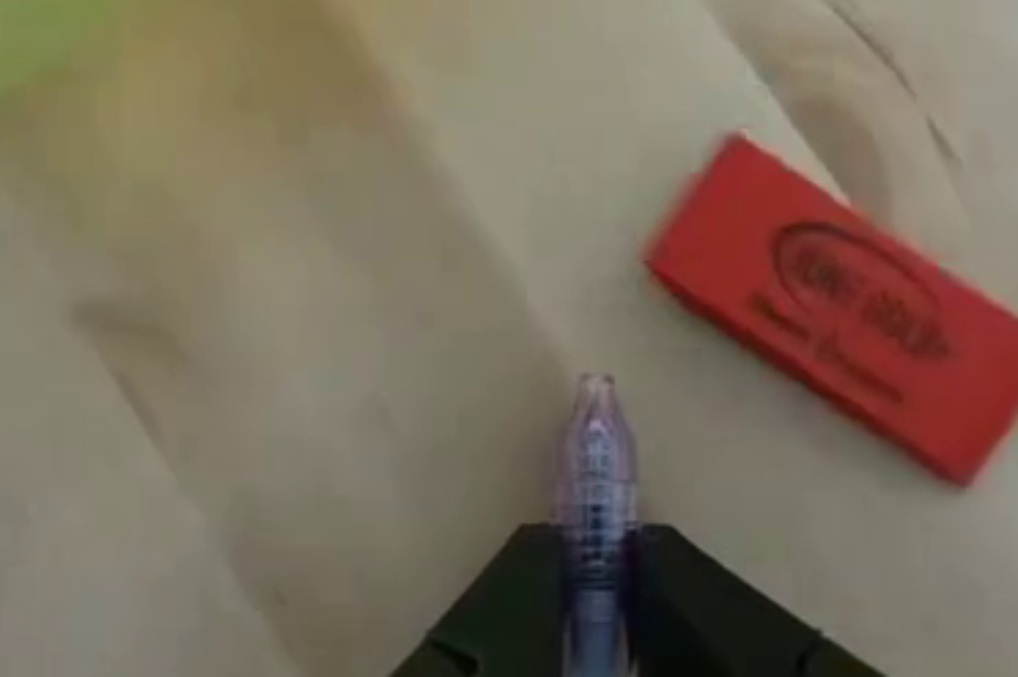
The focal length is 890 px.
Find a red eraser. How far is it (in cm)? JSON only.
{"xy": [775, 261], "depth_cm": 10.7}
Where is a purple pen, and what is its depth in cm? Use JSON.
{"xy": [596, 483], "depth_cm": 10.5}
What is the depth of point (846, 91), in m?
0.12
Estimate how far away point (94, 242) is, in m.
0.12
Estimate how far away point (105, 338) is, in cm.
11.4
